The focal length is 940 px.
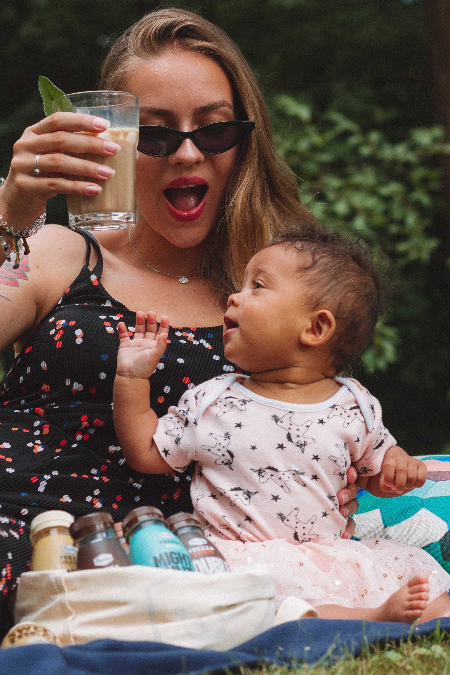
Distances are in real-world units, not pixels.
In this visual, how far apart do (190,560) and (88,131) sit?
1.00 meters

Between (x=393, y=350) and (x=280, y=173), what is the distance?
2842mm

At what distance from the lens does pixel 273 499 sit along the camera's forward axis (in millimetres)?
2421

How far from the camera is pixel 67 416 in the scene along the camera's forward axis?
8.58 ft

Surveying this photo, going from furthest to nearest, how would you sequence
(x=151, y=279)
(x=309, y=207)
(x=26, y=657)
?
(x=309, y=207), (x=151, y=279), (x=26, y=657)

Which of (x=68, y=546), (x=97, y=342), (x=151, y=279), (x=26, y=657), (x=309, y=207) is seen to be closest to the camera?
(x=26, y=657)

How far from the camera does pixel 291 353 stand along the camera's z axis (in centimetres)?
252

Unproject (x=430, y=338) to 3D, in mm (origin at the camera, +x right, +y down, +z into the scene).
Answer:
(1776, 10, 8134)

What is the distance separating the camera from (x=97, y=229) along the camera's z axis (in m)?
2.26

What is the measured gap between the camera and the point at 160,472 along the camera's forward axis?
253cm

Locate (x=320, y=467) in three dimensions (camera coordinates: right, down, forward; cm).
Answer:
(25, 34, 245)

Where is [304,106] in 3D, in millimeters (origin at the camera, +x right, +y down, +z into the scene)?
(519, -1509, 6138)

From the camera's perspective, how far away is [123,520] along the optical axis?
2410 millimetres

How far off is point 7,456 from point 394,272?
155 cm

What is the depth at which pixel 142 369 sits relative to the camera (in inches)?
95.2

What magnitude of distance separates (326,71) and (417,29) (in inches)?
31.0

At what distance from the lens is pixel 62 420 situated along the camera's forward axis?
8.60 ft

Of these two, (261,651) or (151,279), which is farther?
(151,279)

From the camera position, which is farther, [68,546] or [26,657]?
[68,546]

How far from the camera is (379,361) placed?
569 cm

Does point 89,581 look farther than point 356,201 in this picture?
No

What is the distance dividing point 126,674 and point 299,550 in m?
0.75

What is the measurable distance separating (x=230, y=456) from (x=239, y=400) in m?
0.16
